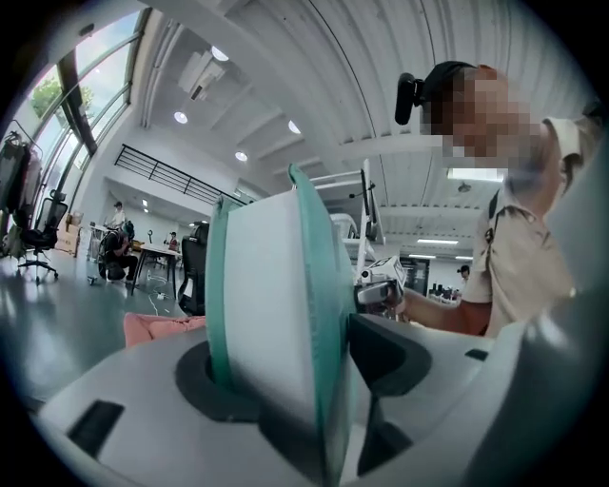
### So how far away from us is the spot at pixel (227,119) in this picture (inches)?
130 in

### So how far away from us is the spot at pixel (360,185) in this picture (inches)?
37 in

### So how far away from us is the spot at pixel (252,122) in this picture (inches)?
134 in

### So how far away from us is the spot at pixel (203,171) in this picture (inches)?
194 in

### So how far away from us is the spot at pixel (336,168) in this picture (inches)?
75 in

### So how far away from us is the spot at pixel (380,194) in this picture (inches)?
106 in

